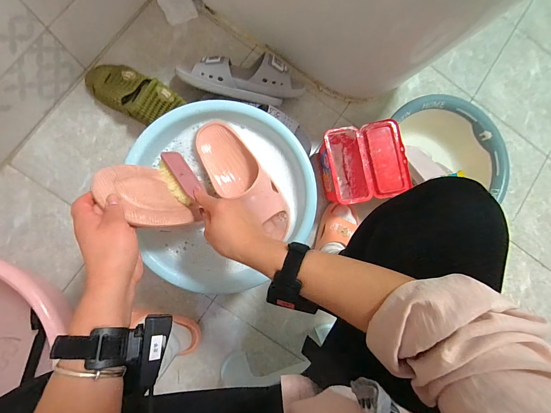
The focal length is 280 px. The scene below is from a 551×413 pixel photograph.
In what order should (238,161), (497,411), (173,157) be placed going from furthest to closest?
(238,161)
(173,157)
(497,411)

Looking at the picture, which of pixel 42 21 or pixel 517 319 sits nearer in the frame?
pixel 517 319

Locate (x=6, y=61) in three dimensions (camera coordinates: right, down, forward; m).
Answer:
(-0.526, -0.283, 0.541)

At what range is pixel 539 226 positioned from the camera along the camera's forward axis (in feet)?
3.09

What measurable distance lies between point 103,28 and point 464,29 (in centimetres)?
81.8

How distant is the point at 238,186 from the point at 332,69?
0.54m

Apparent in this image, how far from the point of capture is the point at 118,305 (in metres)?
0.29

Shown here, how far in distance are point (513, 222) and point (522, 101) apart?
0.44 meters

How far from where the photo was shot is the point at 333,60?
817 millimetres

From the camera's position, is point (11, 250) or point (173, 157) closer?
point (173, 157)

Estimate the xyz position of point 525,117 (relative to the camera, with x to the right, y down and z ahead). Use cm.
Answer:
(88.4, -31.3, 97.9)

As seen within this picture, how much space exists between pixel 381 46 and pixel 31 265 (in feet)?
3.35

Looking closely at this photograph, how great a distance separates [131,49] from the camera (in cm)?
73.7

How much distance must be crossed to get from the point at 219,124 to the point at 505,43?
1133 mm

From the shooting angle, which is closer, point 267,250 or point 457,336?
point 457,336

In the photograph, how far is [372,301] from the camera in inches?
11.05

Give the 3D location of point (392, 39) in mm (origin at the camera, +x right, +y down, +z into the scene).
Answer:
(289, -416, 689)

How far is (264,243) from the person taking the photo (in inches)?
13.32

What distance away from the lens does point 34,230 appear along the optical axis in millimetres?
663

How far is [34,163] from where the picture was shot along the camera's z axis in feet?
2.23

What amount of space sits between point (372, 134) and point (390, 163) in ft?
0.28

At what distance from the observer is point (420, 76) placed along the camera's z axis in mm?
899

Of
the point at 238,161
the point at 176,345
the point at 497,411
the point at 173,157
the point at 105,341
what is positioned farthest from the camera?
the point at 176,345
